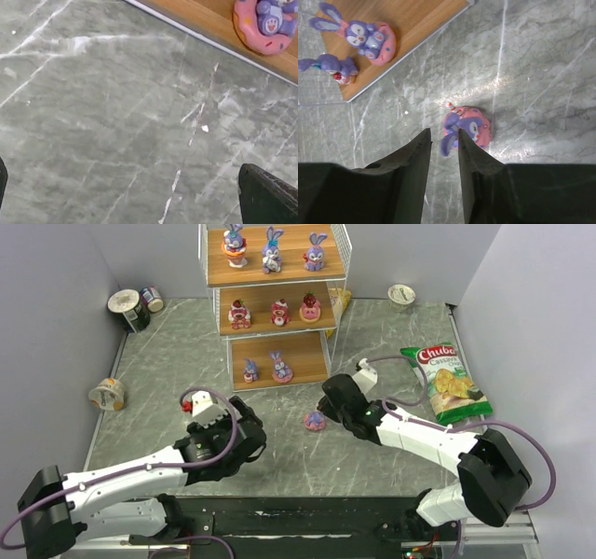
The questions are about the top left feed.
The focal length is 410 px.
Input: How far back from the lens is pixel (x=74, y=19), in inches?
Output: Approximately 12.0 inches.
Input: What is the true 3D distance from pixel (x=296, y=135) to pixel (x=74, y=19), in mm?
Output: Close to 226 millimeters.
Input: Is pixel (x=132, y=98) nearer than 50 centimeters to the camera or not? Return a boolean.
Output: True
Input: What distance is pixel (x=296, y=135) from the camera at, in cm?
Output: I'd estimate 38.1 centimeters.
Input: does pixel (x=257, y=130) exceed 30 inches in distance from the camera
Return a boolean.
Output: False
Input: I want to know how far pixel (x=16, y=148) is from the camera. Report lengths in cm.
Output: Looks like 26.4 centimeters.
